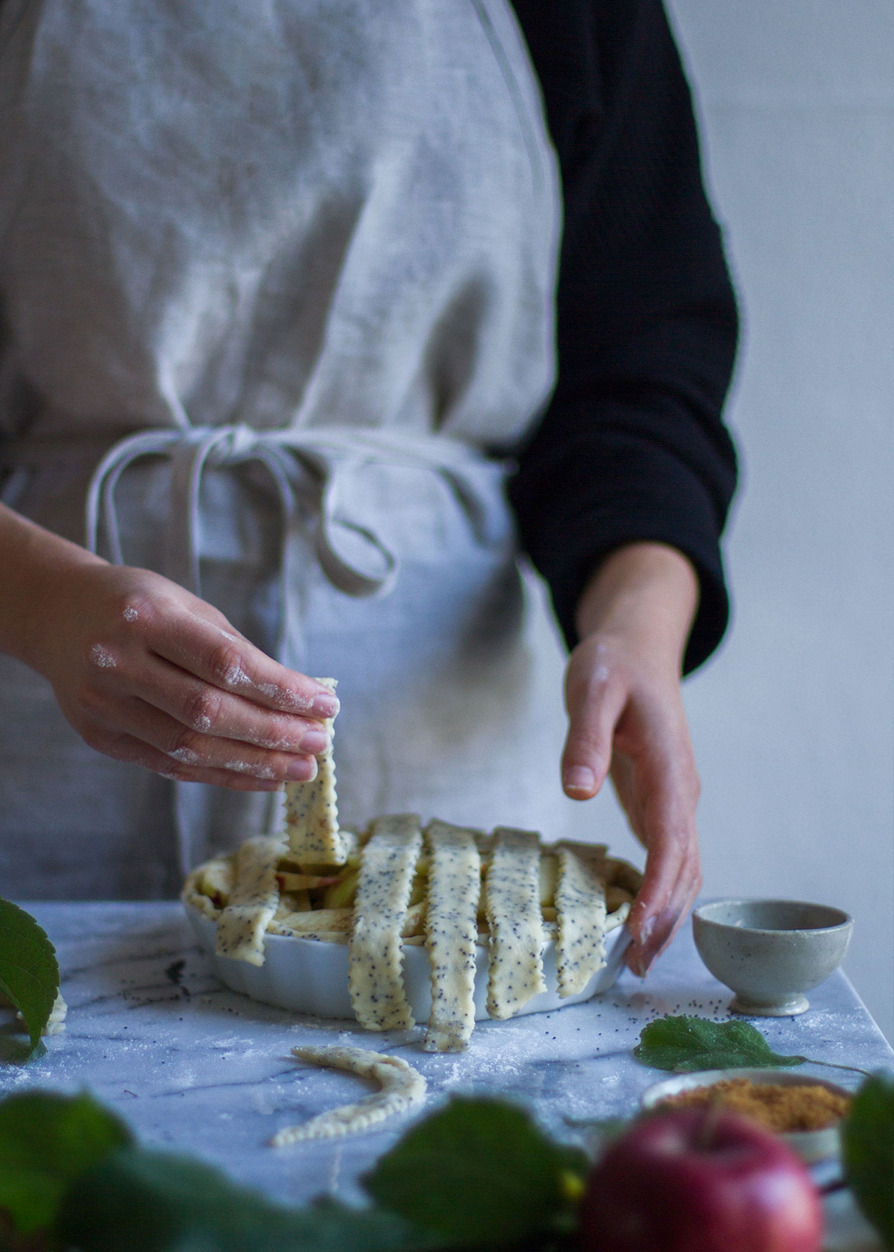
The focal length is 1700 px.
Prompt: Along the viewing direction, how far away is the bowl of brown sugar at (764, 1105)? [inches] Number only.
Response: 31

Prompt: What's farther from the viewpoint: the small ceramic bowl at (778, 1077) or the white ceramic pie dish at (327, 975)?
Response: white ceramic pie dish

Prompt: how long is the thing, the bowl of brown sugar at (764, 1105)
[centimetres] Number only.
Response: 9

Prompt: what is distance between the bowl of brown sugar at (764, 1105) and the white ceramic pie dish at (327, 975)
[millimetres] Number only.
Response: 293

